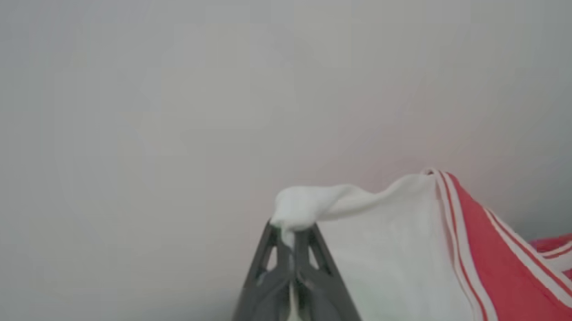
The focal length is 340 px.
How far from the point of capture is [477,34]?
27.1cm

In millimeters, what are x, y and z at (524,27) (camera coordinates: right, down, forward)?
(197, -110, 273)

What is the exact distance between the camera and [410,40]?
271mm

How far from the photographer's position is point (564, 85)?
308mm

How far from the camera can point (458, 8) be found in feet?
0.857

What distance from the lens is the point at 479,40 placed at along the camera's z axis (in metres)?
0.273

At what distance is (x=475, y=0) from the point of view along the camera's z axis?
25.9cm

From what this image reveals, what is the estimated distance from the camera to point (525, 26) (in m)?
0.273

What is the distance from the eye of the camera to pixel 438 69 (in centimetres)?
28.2

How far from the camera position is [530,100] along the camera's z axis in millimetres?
311
